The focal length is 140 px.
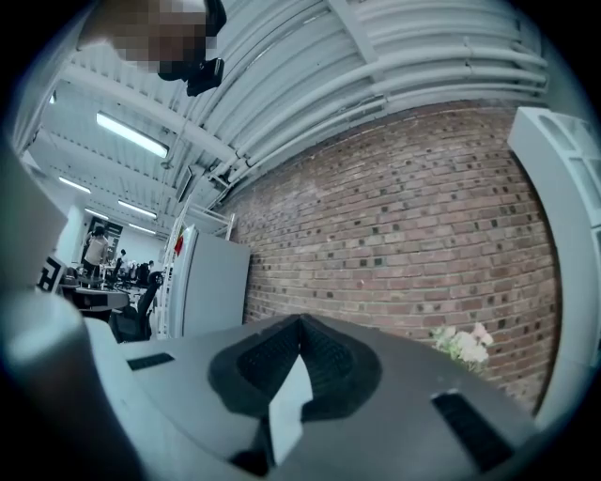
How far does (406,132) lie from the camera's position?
74.8 centimetres

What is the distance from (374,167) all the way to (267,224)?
3.377ft

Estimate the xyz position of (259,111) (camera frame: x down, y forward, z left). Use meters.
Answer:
(-1.448, 1.229, 0.469)

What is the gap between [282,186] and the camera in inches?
54.91

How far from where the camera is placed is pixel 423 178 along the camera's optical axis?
63.0 centimetres

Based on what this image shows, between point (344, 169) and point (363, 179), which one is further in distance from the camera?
point (344, 169)

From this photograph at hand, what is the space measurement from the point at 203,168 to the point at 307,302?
245.6 cm

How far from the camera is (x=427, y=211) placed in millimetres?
589

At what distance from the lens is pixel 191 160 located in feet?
5.918

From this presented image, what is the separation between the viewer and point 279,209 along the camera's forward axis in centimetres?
130.5

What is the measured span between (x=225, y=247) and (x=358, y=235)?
979mm

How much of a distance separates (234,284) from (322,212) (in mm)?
903

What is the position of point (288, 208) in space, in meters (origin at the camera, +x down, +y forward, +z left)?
(-0.285, 1.227, 0.112)

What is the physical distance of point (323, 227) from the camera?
0.954 m

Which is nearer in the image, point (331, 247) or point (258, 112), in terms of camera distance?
point (331, 247)

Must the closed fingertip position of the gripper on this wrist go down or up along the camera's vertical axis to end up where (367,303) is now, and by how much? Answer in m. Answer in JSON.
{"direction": "down", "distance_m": 0.273}

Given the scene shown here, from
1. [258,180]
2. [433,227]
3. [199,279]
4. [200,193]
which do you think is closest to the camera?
[433,227]

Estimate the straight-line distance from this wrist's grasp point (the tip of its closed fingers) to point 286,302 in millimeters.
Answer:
934

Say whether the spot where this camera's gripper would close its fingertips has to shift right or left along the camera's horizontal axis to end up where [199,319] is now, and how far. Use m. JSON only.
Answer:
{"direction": "left", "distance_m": 0.706}

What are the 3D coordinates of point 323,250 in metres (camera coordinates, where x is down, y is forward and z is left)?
(0.065, 0.904, -0.142)

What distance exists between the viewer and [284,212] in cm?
124.7

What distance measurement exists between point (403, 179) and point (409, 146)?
306 mm

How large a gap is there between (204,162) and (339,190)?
2.276m

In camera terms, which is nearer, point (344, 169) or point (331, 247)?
point (331, 247)

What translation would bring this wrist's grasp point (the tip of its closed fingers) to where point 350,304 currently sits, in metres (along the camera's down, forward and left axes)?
(0.294, 0.594, -0.271)

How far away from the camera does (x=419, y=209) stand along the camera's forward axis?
0.618 m

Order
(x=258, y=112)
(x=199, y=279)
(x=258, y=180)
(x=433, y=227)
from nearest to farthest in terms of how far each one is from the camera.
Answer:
(x=433, y=227) → (x=199, y=279) → (x=258, y=112) → (x=258, y=180)
